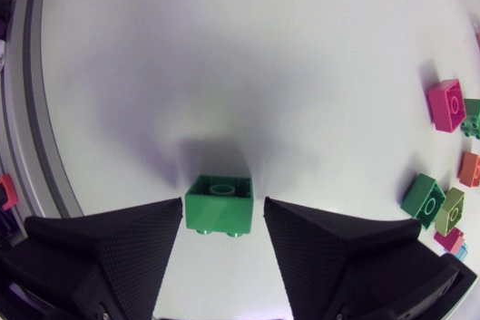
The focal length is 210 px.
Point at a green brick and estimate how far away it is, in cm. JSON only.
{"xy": [219, 203], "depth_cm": 9.1}
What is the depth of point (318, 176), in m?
0.116
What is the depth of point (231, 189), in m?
0.109
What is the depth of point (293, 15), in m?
0.099
